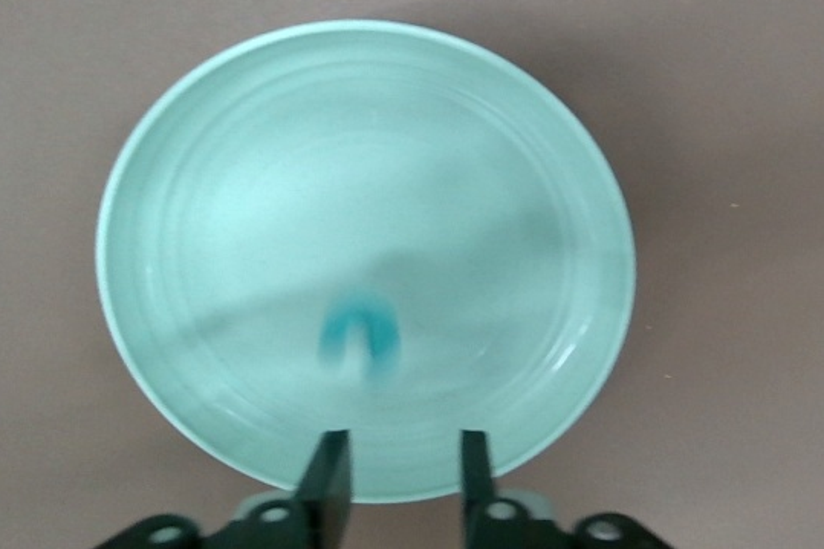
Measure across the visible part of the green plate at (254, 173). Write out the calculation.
Real size ≈ 19.5 cm
Edge pixels: (99, 209), (629, 311)
Size in the image = sqrt((629 - 99)^2 + (311 - 209)^2) = 540 px
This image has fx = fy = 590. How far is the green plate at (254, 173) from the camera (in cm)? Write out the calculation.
Distance from the camera = focal length * real size / size in the image = 590 * 19.5 / 540 = 21.3 cm
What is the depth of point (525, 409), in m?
0.25
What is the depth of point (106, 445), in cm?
27.1
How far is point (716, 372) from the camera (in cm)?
26.7
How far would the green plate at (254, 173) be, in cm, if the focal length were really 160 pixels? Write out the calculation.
Distance from the camera = focal length * real size / size in the image = 160 * 19.5 / 540 = 5.8 cm
